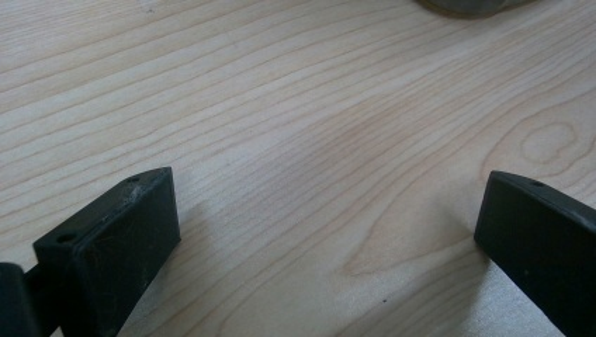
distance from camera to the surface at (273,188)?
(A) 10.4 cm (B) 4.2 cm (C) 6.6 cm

A

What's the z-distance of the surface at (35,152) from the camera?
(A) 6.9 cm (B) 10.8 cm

B

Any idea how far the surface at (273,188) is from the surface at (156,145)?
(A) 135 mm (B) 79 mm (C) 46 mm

C

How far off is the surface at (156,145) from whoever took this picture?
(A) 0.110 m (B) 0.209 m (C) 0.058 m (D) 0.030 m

A

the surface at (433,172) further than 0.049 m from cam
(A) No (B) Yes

B

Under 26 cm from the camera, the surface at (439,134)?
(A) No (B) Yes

B

